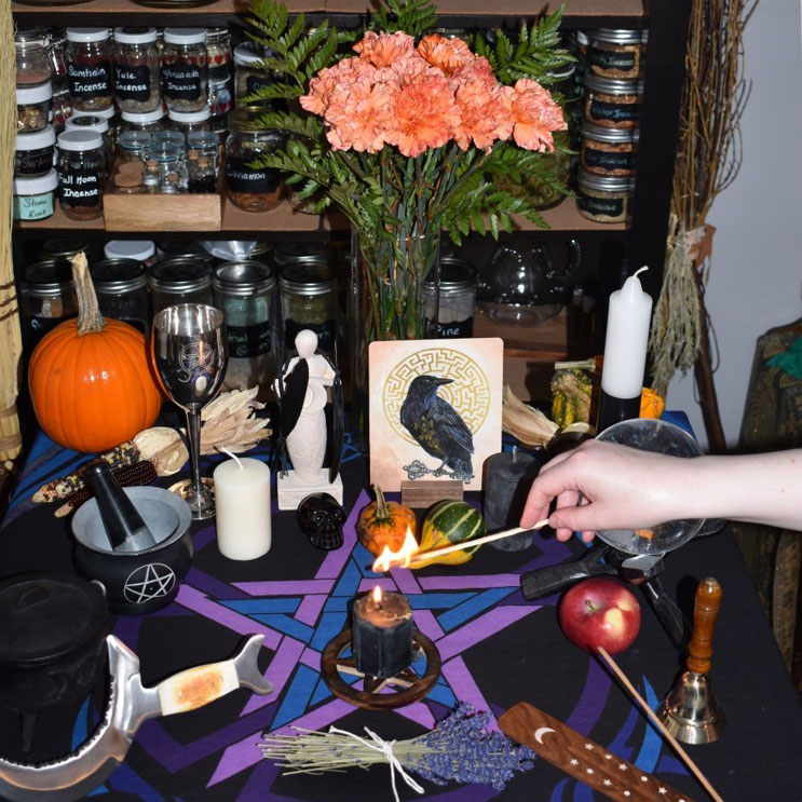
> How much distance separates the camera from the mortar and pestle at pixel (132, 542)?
1.66 m.
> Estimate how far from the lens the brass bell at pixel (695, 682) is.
1.55 m.
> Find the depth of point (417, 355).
1.78 m.
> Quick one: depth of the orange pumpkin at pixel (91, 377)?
1.85 m.
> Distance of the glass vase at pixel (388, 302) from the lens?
1.77 m.
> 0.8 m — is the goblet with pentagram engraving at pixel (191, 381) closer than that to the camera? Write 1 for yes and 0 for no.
0
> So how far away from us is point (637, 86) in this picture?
1.98 m.
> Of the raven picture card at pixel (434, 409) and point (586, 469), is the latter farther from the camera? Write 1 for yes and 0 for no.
0
